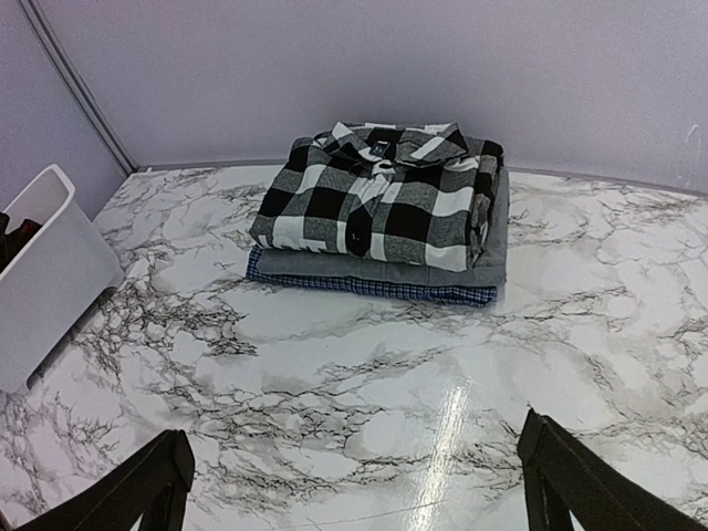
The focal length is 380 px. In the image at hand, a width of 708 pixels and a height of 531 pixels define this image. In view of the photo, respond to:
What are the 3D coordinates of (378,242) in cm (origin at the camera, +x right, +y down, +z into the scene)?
(3.1, -1.7, 34.1)

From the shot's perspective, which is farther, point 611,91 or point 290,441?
point 611,91

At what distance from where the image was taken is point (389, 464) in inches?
11.55

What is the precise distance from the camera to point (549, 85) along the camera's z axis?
38.4 centimetres

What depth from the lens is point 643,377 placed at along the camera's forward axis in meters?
0.270

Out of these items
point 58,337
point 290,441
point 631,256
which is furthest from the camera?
point 58,337

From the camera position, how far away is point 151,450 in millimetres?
76

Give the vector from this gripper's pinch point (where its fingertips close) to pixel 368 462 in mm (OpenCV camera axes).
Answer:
(20, 121, 204)

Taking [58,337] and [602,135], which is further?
[58,337]

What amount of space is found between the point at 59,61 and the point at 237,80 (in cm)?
47.1

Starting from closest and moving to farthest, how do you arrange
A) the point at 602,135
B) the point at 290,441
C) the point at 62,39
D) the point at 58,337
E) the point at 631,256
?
the point at 290,441, the point at 631,256, the point at 602,135, the point at 58,337, the point at 62,39

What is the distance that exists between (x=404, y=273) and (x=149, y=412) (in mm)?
325

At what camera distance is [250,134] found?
24.48 inches

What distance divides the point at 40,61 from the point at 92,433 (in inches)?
29.31

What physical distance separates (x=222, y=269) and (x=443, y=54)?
15.54 inches

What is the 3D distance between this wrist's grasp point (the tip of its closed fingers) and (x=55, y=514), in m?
0.073

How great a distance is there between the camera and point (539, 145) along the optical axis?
0.454 metres

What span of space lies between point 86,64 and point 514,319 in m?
0.879

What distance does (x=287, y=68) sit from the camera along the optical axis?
496 millimetres

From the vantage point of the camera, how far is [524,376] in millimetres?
310

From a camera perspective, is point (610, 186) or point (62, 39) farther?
point (62, 39)

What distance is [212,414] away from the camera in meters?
0.361

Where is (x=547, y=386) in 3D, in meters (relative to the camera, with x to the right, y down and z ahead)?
(0.181, 0.111, 0.297)

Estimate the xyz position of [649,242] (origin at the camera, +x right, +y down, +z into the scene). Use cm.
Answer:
(36.2, -2.3, 35.2)

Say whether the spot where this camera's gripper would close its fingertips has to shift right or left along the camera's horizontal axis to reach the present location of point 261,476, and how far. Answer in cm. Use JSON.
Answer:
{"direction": "left", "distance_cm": 7.8}

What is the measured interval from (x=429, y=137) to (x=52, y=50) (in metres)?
0.795

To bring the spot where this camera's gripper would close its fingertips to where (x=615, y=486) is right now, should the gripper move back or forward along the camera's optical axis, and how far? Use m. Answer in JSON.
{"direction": "back", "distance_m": 0.039}
